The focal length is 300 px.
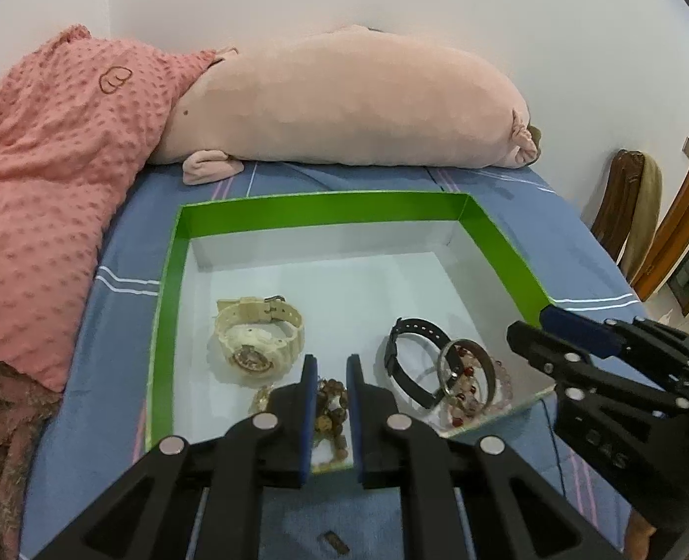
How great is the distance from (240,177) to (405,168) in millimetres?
254

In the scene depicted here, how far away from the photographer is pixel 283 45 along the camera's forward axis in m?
0.377

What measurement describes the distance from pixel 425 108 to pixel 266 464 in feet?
1.445

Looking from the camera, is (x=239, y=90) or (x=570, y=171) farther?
(x=570, y=171)

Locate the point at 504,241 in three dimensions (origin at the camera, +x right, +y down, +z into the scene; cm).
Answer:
(14.4, -3.5, 24.5)

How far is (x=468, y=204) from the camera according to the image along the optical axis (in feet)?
0.940

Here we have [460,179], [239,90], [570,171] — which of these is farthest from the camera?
[570,171]

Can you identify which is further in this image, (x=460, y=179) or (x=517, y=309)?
(x=460, y=179)

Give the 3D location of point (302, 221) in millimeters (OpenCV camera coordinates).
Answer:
(-36, -51, 261)

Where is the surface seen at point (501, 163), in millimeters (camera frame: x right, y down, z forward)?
(313, -231, 515)

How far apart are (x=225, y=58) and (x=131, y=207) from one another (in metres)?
0.297

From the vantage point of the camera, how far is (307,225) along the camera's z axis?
0.870ft

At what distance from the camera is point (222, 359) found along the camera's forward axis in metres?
0.212

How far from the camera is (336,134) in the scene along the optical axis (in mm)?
373

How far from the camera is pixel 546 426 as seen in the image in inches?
7.88

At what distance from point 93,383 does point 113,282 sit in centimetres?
11.1

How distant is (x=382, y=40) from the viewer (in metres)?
0.360

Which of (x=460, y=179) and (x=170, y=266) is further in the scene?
(x=460, y=179)

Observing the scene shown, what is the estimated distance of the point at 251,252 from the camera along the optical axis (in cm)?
26.9

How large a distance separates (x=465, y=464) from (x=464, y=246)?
10.57 inches

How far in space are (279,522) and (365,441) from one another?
13.3cm

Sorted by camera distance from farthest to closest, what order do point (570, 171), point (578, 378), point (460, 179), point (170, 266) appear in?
point (570, 171) → point (460, 179) → point (170, 266) → point (578, 378)

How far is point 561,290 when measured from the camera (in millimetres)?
318
